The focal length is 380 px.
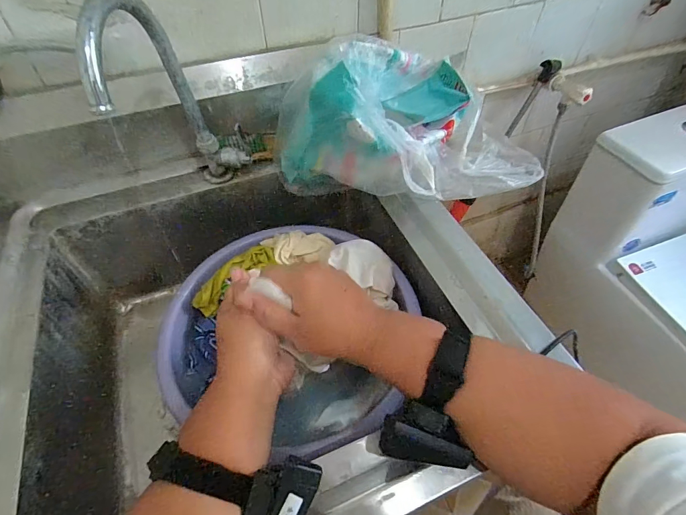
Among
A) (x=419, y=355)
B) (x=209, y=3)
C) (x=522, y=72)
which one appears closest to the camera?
(x=419, y=355)

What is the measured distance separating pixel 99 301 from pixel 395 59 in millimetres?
563

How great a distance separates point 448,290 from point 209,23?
479 millimetres

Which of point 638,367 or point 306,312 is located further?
point 638,367

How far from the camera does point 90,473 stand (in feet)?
1.406

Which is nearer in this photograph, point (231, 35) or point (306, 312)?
point (306, 312)

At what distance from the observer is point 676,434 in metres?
0.256

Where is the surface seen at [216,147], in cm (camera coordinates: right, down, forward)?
(-18.0, -15.5, 53.3)

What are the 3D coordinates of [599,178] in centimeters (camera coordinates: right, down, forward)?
(55.6, -17.2, 81.5)

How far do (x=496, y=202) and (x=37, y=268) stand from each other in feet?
3.389

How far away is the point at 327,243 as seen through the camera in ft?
1.836

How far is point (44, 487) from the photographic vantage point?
354 mm

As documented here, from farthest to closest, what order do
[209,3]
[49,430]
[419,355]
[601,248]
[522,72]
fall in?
1. [601,248]
2. [522,72]
3. [209,3]
4. [49,430]
5. [419,355]

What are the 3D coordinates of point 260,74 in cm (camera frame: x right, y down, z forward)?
(-12.1, -26.8, 55.2)

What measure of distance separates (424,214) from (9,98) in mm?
546

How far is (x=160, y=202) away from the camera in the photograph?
0.545 metres

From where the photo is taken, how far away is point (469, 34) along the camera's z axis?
671 mm

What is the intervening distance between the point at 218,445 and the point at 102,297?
44.4 centimetres

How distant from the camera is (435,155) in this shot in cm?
51.3

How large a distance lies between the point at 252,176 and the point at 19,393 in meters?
0.367

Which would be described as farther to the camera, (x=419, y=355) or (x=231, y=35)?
(x=231, y=35)

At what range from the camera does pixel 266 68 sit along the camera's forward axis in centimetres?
55.3

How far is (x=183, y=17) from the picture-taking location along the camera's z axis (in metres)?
0.501
